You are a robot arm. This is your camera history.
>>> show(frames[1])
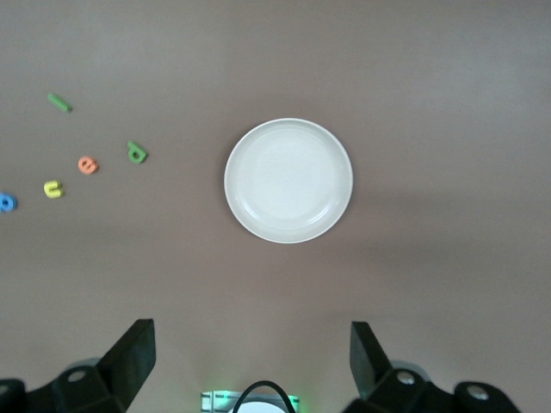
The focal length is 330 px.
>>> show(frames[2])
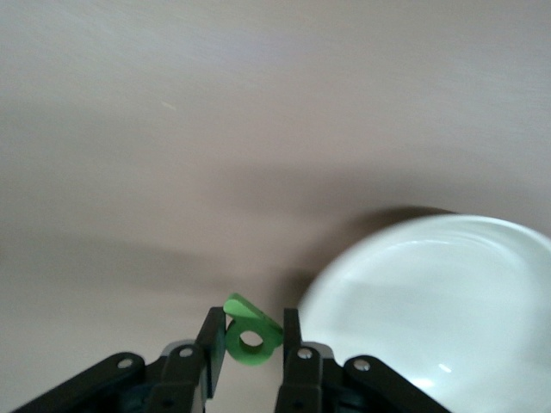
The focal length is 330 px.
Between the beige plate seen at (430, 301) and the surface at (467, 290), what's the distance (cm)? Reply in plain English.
Around 2.6 centimeters, point to point.
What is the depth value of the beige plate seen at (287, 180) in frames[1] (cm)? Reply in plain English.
Its depth is about 53.5 centimeters.
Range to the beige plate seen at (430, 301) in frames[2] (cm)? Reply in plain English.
I'd say 23.0 centimeters.
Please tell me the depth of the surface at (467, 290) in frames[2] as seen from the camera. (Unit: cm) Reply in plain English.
Roughly 22.8 centimeters from the viewpoint.
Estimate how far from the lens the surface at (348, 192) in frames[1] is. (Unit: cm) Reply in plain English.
52.2 centimeters from the camera.
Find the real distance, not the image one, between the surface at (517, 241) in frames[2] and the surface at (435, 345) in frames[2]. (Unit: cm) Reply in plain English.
Straight line: 9.4 centimeters.
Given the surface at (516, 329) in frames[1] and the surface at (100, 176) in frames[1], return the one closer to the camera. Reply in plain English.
The surface at (100, 176) in frames[1] is closest.
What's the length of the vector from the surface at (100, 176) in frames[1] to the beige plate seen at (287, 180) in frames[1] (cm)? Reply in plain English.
30.3 centimeters
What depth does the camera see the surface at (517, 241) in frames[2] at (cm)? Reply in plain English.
I'd estimate 20.5 centimeters.
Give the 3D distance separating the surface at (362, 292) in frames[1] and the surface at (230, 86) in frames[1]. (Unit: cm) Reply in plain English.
Straight line: 41.3 centimeters.
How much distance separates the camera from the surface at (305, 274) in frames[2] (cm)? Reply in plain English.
I'd estimate 22.7 centimeters.
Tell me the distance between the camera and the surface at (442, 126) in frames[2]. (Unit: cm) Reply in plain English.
Somewhere near 20.2 centimeters.
